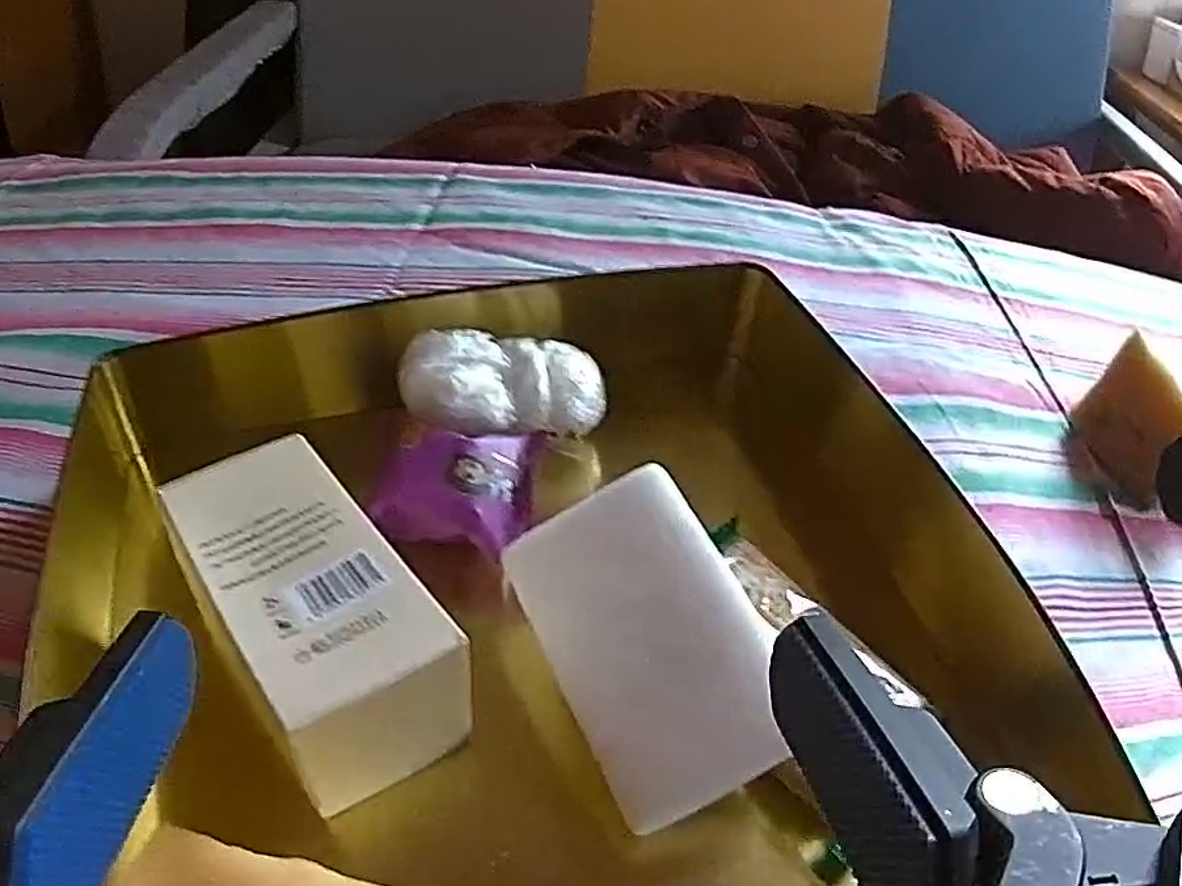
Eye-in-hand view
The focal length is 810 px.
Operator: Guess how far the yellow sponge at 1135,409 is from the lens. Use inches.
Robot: Approx. 11.2 in.
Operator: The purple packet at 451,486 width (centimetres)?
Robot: Approx. 3.6 cm.
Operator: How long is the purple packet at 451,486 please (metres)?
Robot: Approx. 0.051 m.
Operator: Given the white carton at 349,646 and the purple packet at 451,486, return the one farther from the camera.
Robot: The purple packet.
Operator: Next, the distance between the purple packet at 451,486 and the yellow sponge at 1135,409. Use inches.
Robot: Approx. 12.5 in.
